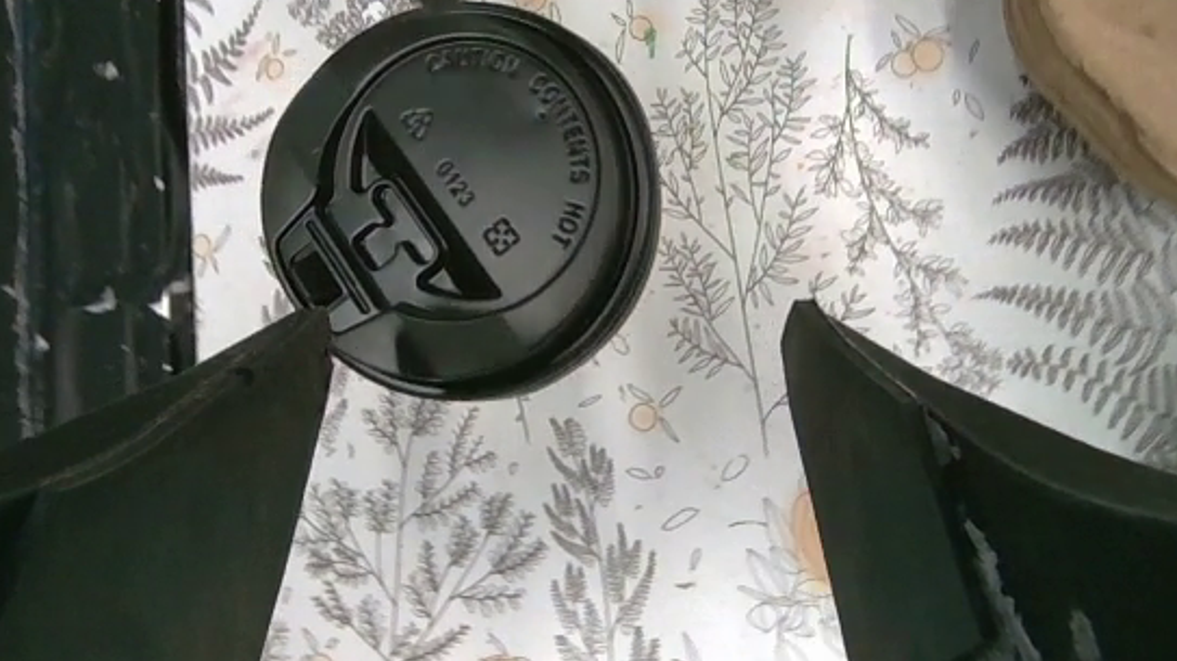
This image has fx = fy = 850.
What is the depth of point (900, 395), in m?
0.102
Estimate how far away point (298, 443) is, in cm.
13.3
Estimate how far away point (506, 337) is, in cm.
17.4
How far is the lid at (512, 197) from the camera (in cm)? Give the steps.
Real size ≈ 8.6 cm
Opposite edges: (264, 223), (658, 183)
Size in the image = √((658 − 264)² + (223 − 183)²) = 396 px
Depth = focal length × real size ÷ size in the image = 850 × 8.6 ÷ 396 = 18.5 cm
